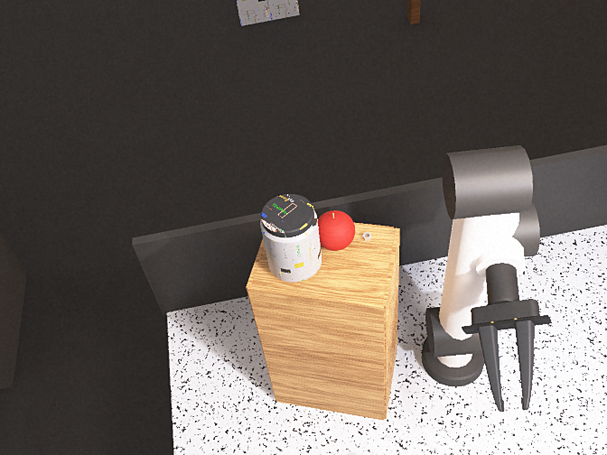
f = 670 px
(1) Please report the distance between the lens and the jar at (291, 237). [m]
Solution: 1.01
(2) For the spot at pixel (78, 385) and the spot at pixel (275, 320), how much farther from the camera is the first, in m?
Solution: 1.13
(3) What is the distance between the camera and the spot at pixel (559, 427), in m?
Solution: 1.29
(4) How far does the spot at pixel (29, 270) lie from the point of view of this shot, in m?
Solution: 2.64
